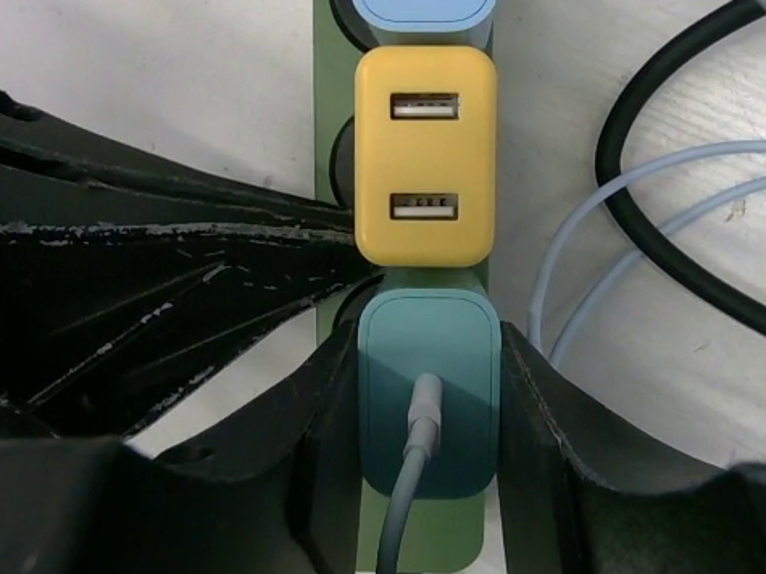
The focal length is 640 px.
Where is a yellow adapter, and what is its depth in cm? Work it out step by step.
Location: (426, 99)
Edge pixels: (425, 47), (425, 265)
Apparent size = 265 - 47 = 218 px
True size ≈ 3.9 cm
Distance from the camera = focal length × true size / apparent size = 640 × 3.9 / 218 = 11.4 cm
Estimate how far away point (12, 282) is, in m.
0.11
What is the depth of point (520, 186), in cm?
18.4
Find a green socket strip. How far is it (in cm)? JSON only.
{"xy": [444, 537], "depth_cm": 15.9}
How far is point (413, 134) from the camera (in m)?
0.11
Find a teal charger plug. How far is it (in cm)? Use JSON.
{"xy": [436, 328], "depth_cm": 12.0}
